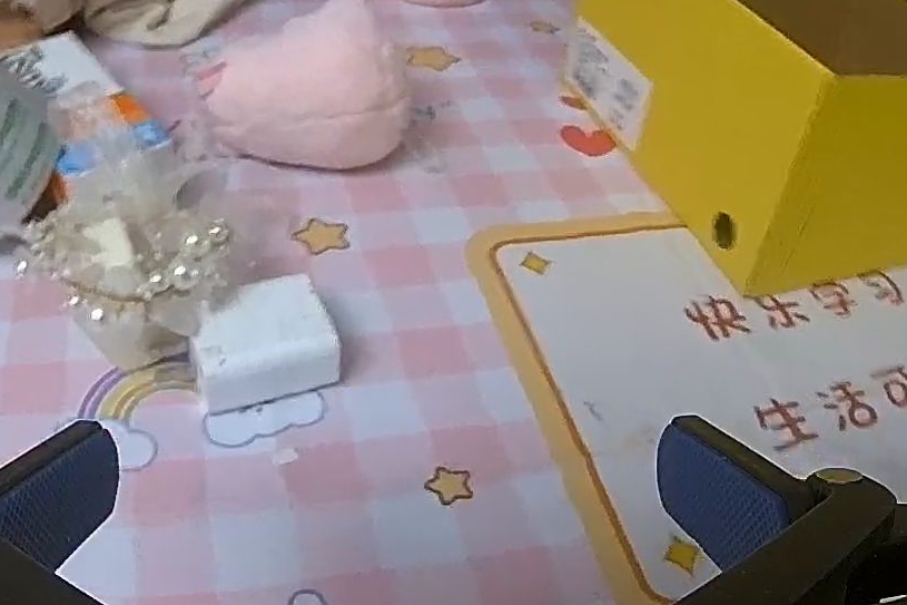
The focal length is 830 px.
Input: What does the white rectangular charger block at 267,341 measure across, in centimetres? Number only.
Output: 5.4
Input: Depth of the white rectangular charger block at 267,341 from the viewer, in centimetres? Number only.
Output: 29.4
